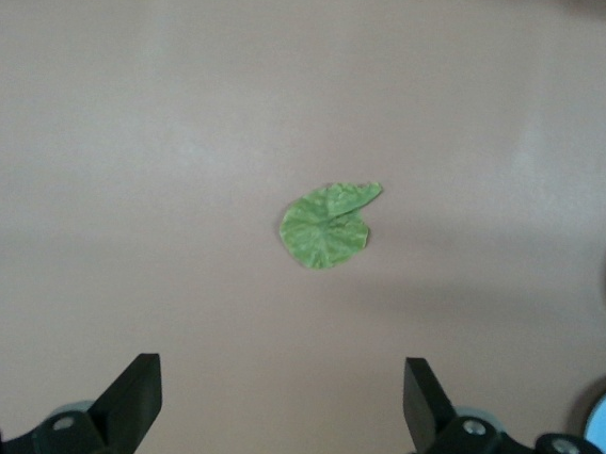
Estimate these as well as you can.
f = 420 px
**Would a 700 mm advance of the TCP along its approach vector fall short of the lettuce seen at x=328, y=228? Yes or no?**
No

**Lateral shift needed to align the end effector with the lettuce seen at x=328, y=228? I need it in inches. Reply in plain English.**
I need to move sideways to line up with the lettuce seen at x=328, y=228, and the move is 1.4 in to the right.

